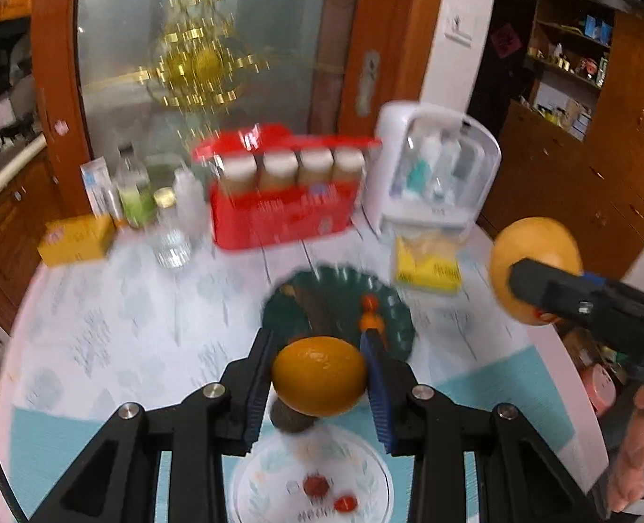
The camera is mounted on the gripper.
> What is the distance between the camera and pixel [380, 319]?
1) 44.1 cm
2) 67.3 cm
1) 44.1 cm
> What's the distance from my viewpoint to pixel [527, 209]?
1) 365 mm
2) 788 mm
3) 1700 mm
3) 1700 mm
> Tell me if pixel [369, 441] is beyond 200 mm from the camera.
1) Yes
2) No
1) Yes
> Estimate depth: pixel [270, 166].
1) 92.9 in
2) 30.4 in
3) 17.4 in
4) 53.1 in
3) 17.4 in
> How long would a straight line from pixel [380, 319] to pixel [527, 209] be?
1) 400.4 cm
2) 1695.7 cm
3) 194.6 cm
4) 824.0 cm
3) 194.6 cm
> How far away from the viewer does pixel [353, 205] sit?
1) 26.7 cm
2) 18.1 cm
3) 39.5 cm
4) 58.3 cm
4) 58.3 cm
